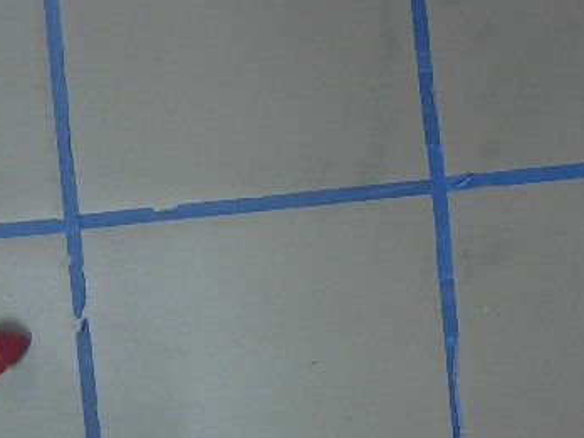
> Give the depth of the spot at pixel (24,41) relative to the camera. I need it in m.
0.521
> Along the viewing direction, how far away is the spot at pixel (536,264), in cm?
50.0
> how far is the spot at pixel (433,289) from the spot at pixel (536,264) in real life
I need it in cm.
6.9
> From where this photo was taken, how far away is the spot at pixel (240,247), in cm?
51.6
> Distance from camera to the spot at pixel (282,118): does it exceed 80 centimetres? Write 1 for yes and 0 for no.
0
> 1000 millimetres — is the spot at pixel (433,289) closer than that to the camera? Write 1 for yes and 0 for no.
1
